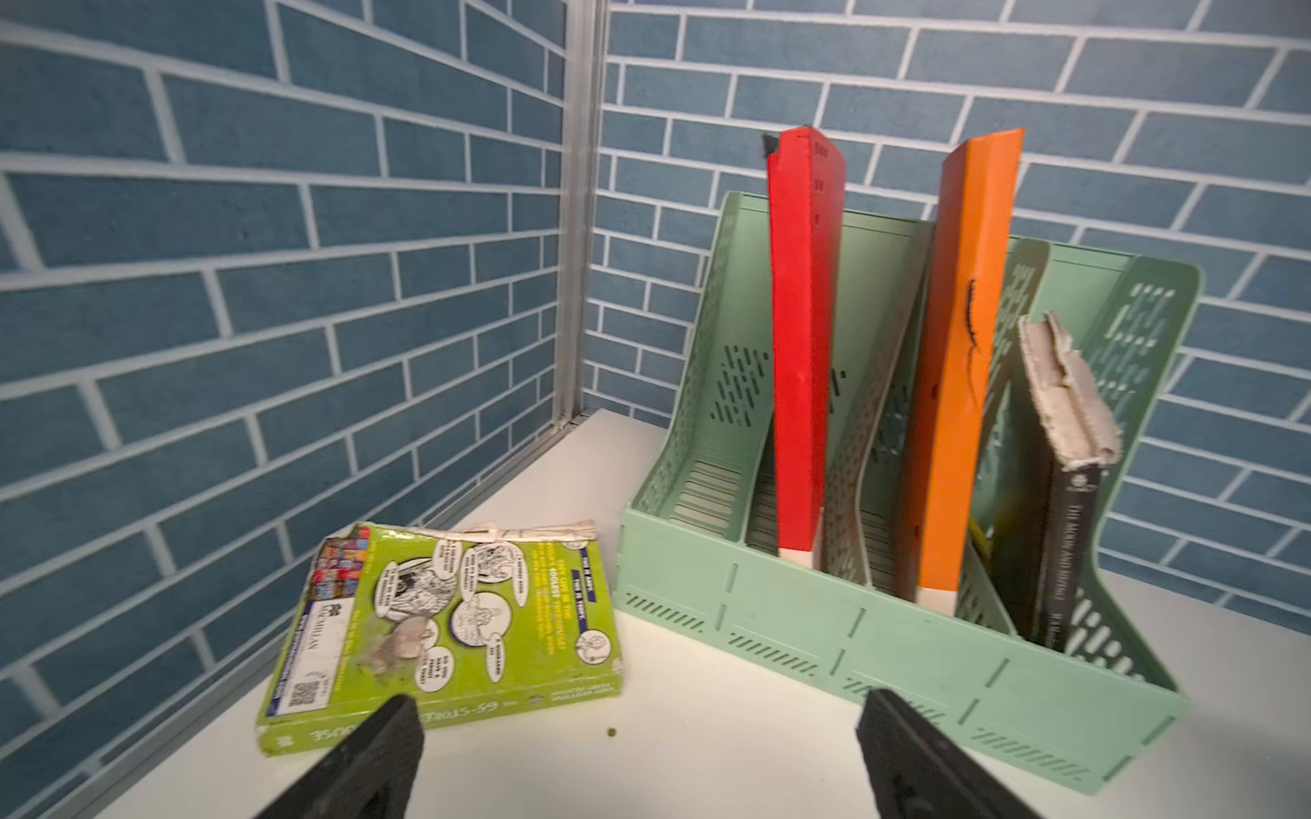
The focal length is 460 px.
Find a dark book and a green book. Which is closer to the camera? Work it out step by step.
Dark book: at (1062, 433), depth ≈ 22.7 cm
Green book: at (471, 621), depth ≈ 29.3 cm
Comparison: 22.7 < 29.3
Answer: dark book
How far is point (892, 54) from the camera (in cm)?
41.8
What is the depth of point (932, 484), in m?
0.254
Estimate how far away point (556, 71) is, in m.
0.484
